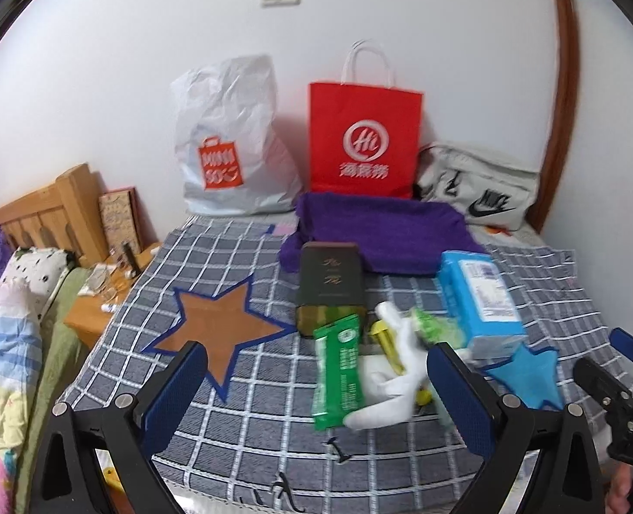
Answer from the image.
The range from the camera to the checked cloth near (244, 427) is 22.1 cm.
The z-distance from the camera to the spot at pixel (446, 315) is 34.4 cm.
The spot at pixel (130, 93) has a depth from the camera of 49.9 cm.
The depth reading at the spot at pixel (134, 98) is 51.0 cm.
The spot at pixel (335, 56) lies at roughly 47.8 cm from the camera.
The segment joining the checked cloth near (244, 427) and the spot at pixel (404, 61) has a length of 73.0 cm.
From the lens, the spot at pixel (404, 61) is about 47.4 cm away.
